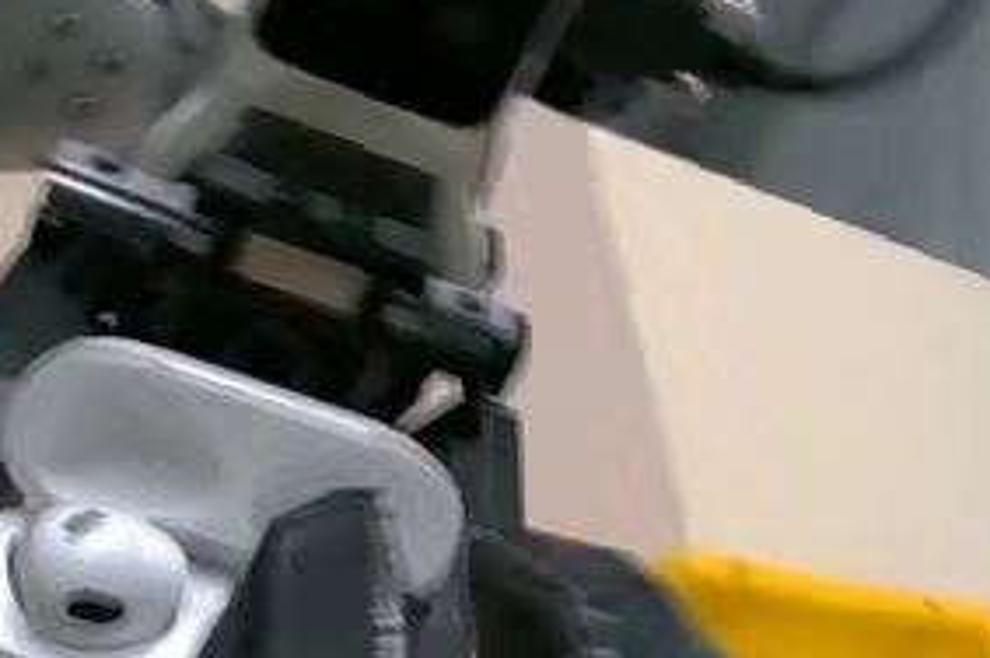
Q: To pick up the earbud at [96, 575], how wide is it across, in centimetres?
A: Roughly 1.9 centimetres.
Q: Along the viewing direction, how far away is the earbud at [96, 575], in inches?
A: It's about 5.9 inches away.
